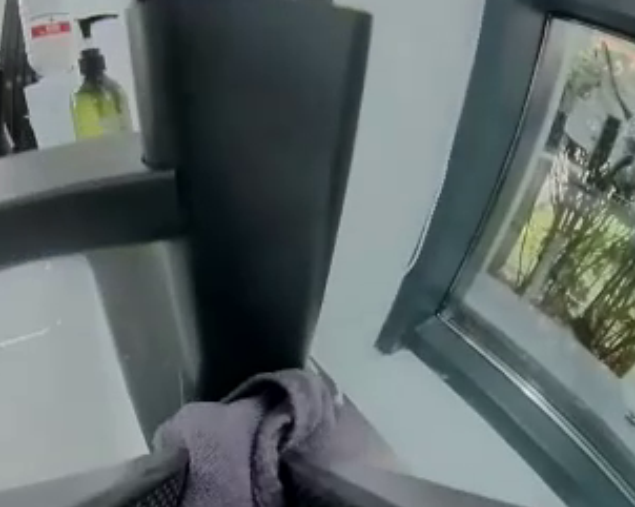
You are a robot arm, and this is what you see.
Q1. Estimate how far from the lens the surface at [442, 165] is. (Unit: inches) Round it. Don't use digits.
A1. fifteen inches

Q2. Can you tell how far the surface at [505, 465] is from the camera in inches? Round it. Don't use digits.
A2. seventeen inches

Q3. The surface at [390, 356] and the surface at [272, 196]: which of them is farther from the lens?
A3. the surface at [390, 356]

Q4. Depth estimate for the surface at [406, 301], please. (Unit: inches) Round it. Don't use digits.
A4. twenty-one inches

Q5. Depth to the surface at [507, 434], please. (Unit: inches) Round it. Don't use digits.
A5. nineteen inches

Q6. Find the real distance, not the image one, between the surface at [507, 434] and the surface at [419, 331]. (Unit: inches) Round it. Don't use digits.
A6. nine inches

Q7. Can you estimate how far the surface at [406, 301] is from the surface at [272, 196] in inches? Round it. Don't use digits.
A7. twenty inches

